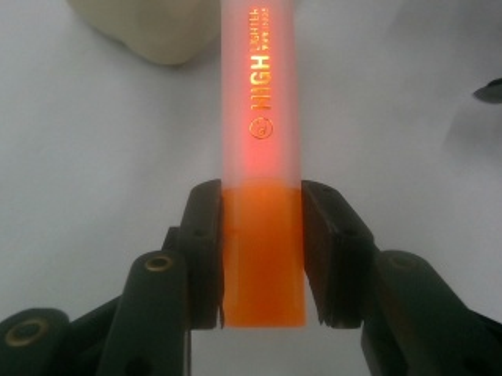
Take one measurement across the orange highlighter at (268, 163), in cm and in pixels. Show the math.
Physical span ≈ 1.9 cm
Opposite edges: (224, 163), (299, 163)
Span in the image = 299 − 224 = 75 px
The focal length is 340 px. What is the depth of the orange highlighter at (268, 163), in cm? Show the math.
Distance from the camera = focal length × physical span ÷ span in the image = 340 × 1.9 ÷ 75 = 8.6 cm
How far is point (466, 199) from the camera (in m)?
0.167
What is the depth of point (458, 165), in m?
0.172
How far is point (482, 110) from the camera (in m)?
0.183
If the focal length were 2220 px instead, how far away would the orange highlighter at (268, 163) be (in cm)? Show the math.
Distance from the camera = focal length × physical span ÷ span in the image = 2220 × 1.9 ÷ 75 = 56.2 cm
